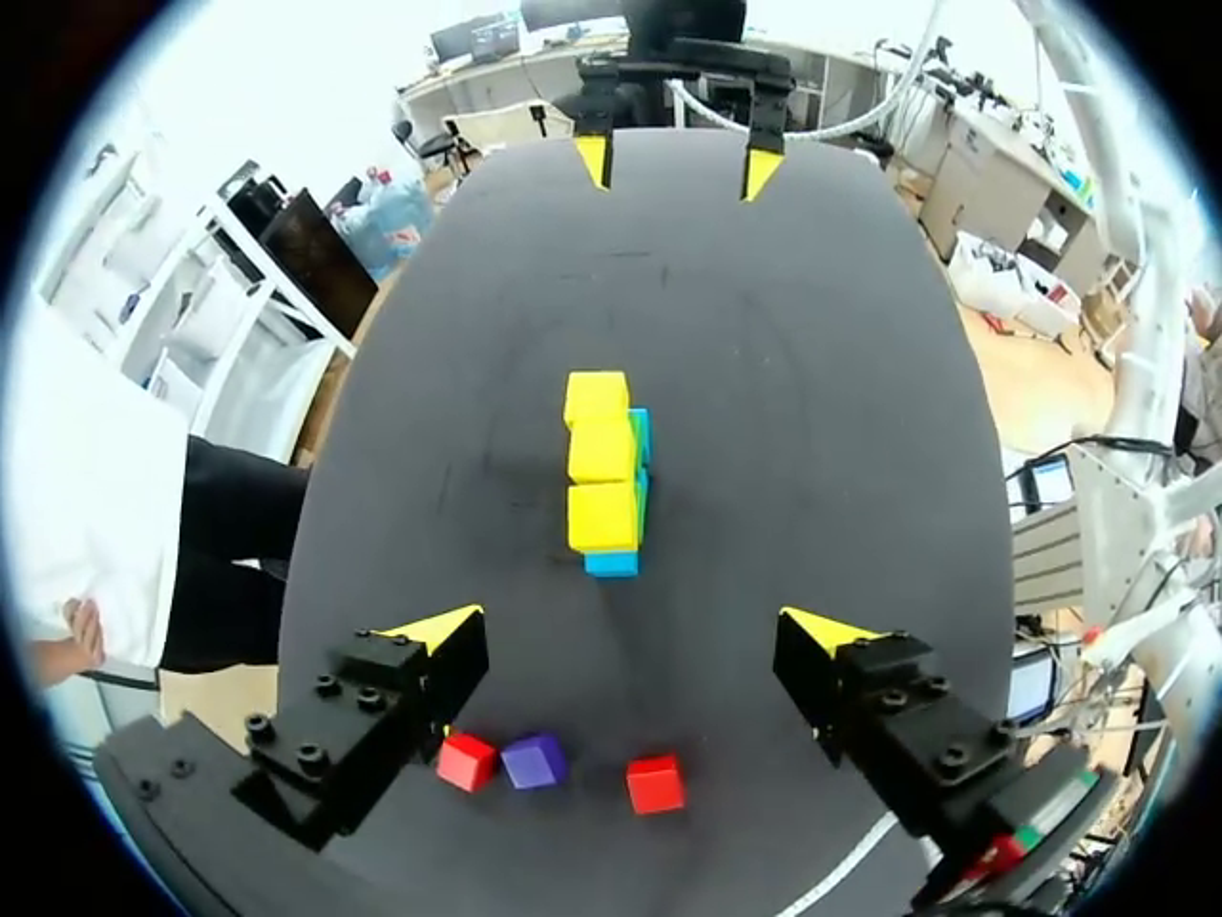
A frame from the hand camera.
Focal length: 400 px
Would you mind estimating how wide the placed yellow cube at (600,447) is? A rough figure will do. 33 mm
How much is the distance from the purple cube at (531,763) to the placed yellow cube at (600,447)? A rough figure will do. 201 mm
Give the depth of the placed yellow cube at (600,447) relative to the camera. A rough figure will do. 205 mm
